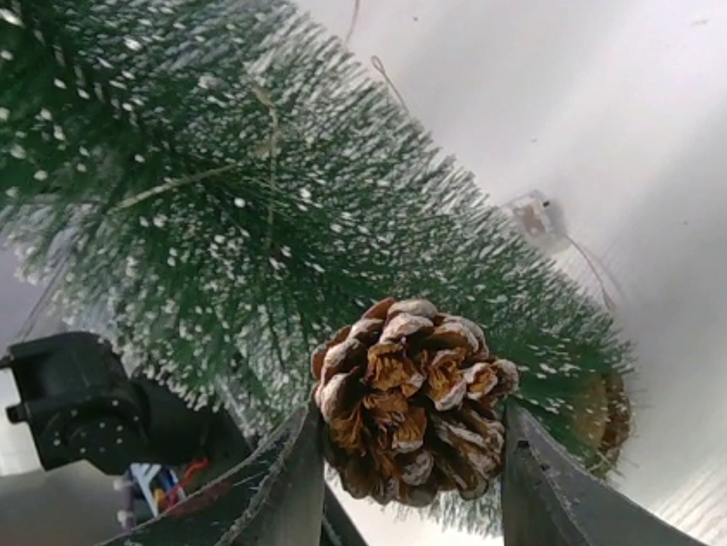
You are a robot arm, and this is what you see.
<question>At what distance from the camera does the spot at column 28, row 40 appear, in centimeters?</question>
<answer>About 14.8 cm.</answer>
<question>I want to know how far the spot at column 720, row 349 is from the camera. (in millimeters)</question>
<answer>Estimated at 333 mm.</answer>
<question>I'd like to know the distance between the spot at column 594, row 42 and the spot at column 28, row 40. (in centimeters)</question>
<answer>Best guess: 37.1 cm.</answer>
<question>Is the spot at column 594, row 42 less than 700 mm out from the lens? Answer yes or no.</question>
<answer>yes</answer>
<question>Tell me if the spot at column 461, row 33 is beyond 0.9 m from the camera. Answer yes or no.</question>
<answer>no</answer>
